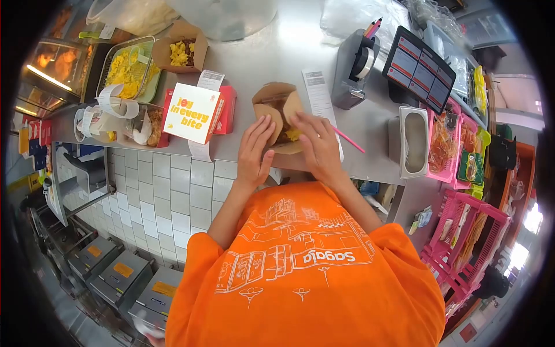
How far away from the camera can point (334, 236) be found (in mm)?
257

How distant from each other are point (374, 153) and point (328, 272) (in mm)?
422

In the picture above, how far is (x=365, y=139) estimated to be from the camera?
0.51m

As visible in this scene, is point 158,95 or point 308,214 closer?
point 308,214

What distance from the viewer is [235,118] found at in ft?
1.37

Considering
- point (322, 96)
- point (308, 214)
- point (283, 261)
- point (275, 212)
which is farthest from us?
point (322, 96)

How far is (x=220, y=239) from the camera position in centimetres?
34.2

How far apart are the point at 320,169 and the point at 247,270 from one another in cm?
21.8

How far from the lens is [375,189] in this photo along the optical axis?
3.659 ft

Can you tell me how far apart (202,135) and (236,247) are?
215mm

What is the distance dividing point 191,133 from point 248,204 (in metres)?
0.21

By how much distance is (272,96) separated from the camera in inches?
13.71

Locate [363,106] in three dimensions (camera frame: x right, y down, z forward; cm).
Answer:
(25.9, -20.5, 47.4)

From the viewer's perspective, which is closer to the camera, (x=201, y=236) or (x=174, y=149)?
(x=201, y=236)

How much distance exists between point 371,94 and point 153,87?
63.0cm

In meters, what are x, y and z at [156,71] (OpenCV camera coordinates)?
(-0.344, -0.285, 0.346)

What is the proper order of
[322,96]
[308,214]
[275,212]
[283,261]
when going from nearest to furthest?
[283,261] < [308,214] < [275,212] < [322,96]

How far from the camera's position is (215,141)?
0.42 meters

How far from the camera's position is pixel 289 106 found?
339 mm

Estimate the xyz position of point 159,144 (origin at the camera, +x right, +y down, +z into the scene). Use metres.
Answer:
(-0.336, -0.081, 0.413)

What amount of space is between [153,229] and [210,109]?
1.59 meters

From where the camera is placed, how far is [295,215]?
0.31 metres

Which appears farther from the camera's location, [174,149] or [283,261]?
[174,149]
